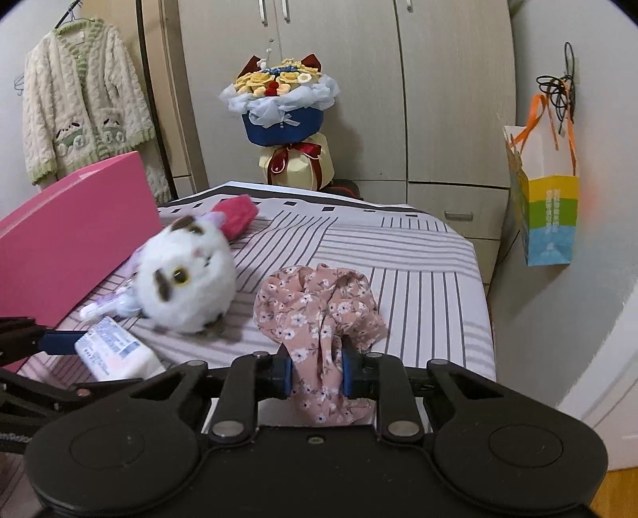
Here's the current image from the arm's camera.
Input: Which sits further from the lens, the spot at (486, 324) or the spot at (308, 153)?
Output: the spot at (308, 153)
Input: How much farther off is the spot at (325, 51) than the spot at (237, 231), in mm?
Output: ~389 millimetres
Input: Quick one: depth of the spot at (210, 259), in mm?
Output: ~171 millimetres
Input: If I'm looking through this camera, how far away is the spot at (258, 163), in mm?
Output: ~938 millimetres
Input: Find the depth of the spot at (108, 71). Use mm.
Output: ~725 millimetres
